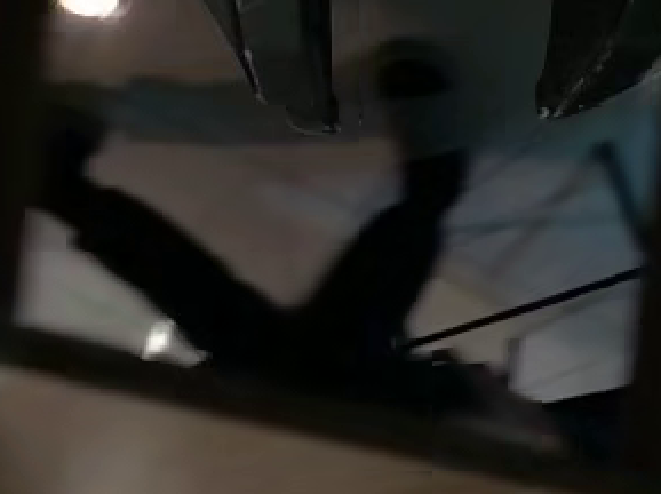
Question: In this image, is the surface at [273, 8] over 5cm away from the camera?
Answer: Yep.

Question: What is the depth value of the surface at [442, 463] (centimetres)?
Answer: 31cm.

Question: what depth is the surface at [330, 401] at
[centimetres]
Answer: 30cm.

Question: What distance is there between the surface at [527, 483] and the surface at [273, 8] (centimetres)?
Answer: 28cm.

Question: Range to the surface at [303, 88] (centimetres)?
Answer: 10cm.

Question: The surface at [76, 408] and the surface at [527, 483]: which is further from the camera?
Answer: The surface at [527, 483].

